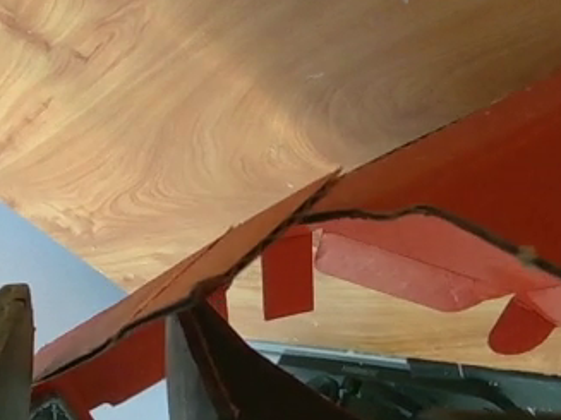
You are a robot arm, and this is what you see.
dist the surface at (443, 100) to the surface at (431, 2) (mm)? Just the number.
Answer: 40
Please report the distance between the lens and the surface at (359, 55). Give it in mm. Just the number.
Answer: 237
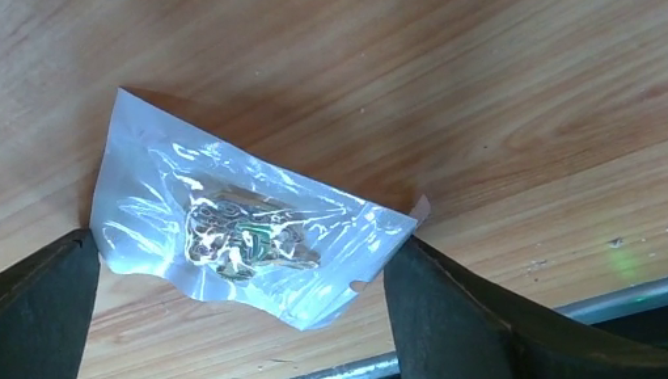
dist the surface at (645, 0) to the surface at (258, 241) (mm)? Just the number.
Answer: 93
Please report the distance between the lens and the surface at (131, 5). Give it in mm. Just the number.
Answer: 97
